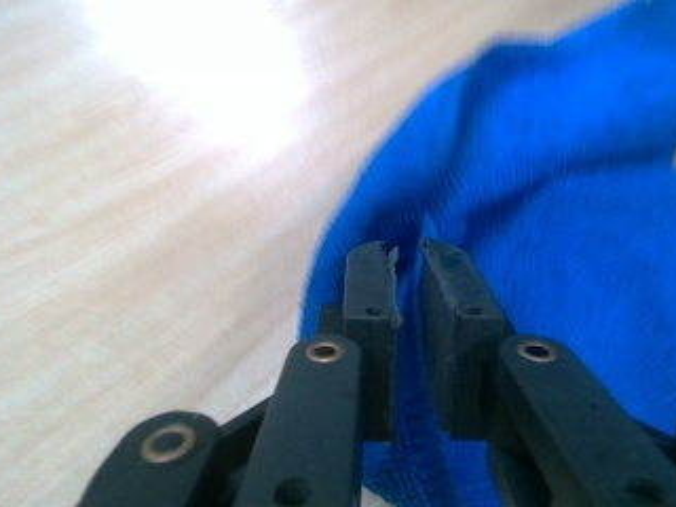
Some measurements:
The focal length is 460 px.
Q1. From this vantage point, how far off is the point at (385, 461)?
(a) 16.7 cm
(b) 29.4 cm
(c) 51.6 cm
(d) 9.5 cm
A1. (d)

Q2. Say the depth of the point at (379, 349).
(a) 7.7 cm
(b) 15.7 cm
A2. (a)

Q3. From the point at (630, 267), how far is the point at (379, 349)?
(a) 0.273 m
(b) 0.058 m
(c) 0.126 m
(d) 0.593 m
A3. (c)

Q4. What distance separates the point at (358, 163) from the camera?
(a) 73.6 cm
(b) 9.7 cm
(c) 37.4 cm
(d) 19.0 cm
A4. (d)

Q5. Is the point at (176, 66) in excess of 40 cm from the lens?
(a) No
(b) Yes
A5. (a)

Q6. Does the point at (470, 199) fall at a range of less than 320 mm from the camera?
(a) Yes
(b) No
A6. (a)

